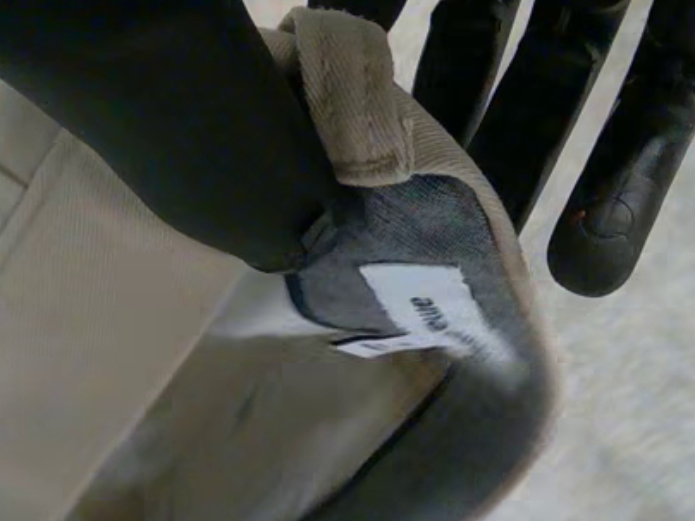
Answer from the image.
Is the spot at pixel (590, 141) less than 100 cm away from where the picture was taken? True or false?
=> true
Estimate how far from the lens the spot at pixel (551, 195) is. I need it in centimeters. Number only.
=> 65.9
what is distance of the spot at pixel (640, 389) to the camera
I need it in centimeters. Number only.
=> 61.8
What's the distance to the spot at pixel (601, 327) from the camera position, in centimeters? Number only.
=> 63.5
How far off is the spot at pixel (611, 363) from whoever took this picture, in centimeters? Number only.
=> 63.1
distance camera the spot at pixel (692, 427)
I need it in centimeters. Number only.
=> 59.6
